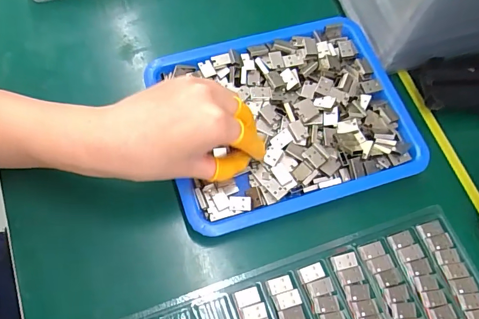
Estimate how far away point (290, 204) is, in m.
0.334
